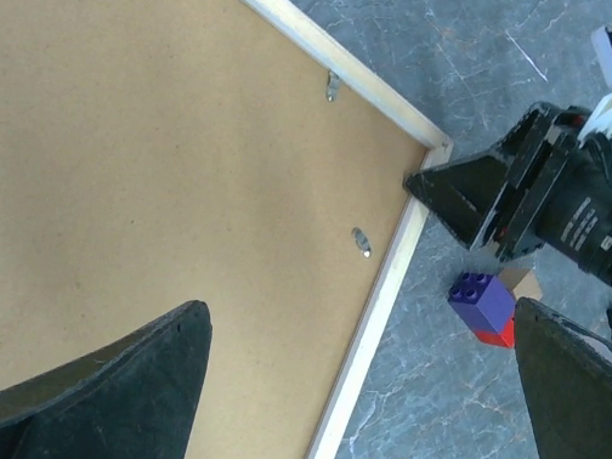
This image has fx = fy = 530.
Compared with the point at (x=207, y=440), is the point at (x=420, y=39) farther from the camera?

Yep.

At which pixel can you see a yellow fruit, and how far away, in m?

I don't see a yellow fruit.

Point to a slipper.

I don't see the slipper anywhere in the frame.

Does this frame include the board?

Yep.

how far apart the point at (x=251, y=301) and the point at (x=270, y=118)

0.114m or so.

